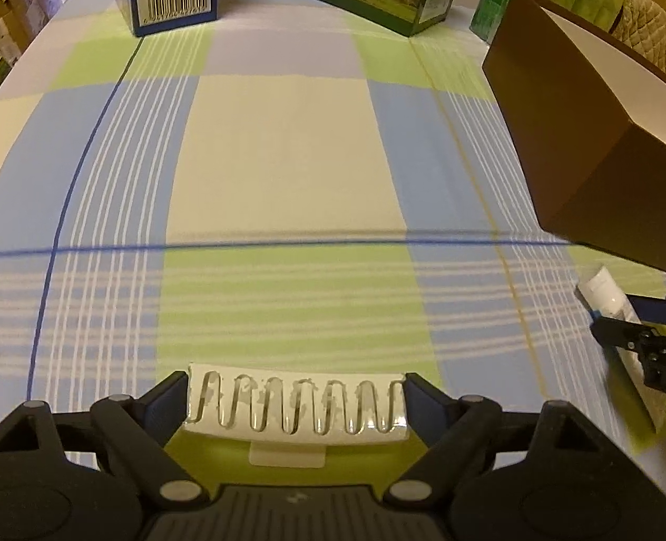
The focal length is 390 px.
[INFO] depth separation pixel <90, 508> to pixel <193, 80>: 9.5 inches
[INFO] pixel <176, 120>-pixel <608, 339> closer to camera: Pixel <608, 339>
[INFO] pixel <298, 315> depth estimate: 8.1 inches
